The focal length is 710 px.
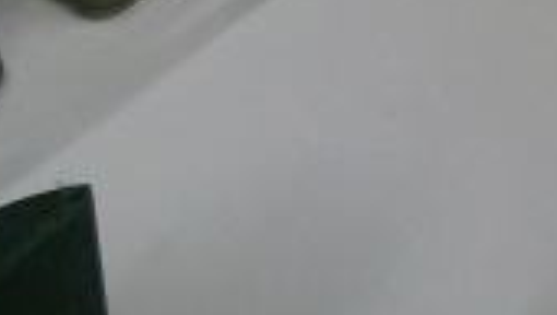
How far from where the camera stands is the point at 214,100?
0.207m

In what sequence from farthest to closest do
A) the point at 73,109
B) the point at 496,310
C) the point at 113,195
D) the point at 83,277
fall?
the point at 73,109 → the point at 113,195 → the point at 496,310 → the point at 83,277

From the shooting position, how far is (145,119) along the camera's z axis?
20.3cm

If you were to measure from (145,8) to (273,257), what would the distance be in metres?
0.106

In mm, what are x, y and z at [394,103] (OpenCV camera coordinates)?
(34, -16, 206)

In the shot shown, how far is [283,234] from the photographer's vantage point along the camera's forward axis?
17.5cm

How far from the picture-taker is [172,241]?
0.174 meters

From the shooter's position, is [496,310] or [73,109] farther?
[73,109]

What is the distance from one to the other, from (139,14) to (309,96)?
0.214ft

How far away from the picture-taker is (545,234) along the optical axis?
0.173 meters

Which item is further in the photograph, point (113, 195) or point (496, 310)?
point (113, 195)

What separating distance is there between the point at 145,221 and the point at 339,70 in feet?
0.247

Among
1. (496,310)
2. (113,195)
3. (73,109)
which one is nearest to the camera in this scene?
(496,310)

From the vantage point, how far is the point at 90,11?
9.08 inches

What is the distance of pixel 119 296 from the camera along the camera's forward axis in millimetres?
164

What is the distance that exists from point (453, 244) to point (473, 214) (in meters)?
0.011

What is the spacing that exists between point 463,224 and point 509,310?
2.6 cm

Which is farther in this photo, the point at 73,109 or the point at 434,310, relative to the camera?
the point at 73,109

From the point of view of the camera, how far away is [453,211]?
17.8 centimetres

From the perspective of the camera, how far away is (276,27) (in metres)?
0.230

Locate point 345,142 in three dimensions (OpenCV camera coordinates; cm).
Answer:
(1.9, -0.4, 19.5)

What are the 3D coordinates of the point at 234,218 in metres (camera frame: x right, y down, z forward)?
(-0.010, 0.015, 0.178)

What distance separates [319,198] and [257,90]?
0.044m
